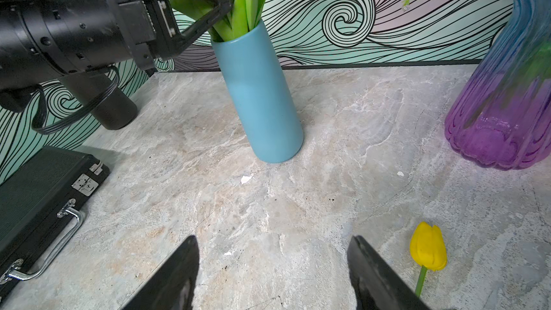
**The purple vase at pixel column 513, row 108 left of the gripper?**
no

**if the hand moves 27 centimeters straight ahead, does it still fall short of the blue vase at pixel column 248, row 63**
no

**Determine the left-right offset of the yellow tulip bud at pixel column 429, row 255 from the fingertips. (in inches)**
Roughly 6.8 inches to the right for the yellow tulip bud at pixel column 429, row 255.

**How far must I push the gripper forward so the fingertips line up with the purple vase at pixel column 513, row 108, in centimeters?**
That'd be 16.1 centimeters.

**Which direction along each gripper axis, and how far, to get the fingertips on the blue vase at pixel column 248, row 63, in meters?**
In the end effector's own frame, reaching the blue vase at pixel column 248, row 63 takes a move of 0.029 meters to the left, 0.032 meters up and 0.209 meters forward.

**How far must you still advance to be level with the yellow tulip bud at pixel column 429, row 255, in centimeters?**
I'd say 9.2 centimeters.

